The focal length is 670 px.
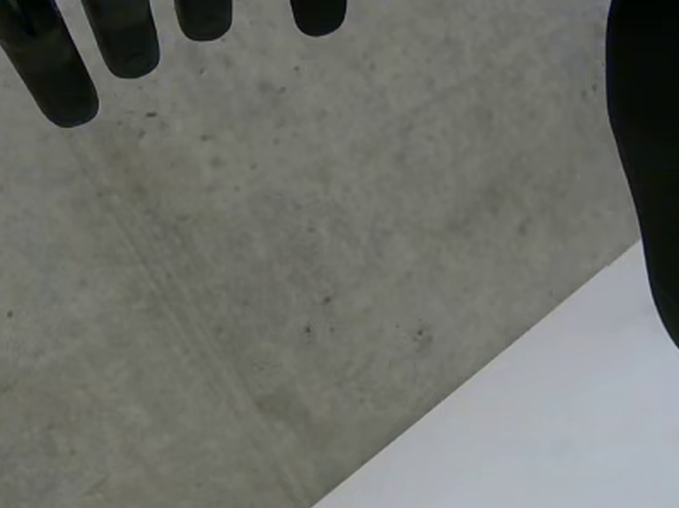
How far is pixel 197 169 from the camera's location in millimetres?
692

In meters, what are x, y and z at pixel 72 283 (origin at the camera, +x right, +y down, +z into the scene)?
(-0.250, 0.028, 0.624)

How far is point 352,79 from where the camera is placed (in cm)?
78.5

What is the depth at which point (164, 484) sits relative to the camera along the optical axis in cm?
62.3

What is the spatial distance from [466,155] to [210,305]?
1.212ft

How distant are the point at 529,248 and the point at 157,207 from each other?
0.456 metres

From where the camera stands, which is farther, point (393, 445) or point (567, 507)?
point (393, 445)

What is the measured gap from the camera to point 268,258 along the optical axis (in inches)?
27.75

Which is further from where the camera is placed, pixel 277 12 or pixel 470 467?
pixel 277 12

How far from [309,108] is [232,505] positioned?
0.430 meters

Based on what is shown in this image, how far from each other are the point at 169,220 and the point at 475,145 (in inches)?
15.35

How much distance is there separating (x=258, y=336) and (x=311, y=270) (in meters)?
0.093

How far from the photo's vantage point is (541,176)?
2.860ft

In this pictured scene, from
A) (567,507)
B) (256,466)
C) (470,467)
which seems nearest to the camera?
(567,507)

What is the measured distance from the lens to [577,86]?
36.39 inches

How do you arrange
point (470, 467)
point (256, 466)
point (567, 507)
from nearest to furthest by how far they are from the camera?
point (567, 507), point (470, 467), point (256, 466)

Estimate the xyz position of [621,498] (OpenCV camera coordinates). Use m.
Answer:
(0.169, 0.146, 0.393)

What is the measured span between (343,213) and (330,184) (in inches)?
1.40

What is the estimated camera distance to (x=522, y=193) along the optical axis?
0.854 meters

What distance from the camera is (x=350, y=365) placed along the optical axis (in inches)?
28.34

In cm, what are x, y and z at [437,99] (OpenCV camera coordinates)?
(12.0, -18.8, 82.8)

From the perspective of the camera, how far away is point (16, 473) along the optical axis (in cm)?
57.6

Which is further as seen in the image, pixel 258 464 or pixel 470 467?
pixel 258 464
